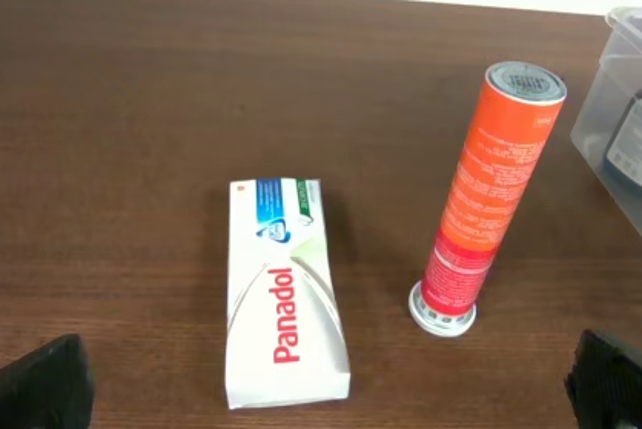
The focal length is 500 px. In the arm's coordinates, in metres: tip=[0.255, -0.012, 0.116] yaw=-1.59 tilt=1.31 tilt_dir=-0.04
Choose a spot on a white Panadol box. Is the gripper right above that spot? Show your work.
White Panadol box: at (284, 342)
Where the gripper would land: below the picture
Gap right in the picture: about -0.012 m
Gap up in the picture: about 0.065 m
Picture right, in the arm's axes = (cos(yaw), sin(yaw)) = (cos(-1.59), sin(-1.59)) = (-0.019, -1.000)
Picture up, in the arm's axes = (-sin(yaw), cos(yaw)) = (1.000, -0.019)
Move = gap right * picture right + gap up * picture up = -0.012 * (-0.019, -1.000) + 0.065 * (1.000, -0.019) = (0.065, 0.011) m
Goal = tip + move = (0.255, -0.012) + (0.065, 0.011) = (0.320, -0.001) m
Length of the move = sqrt(0.065^2 + 0.011^2) = 0.066 m
Lined up (within 0.02 m)? 0.066 >= 0.02, so no
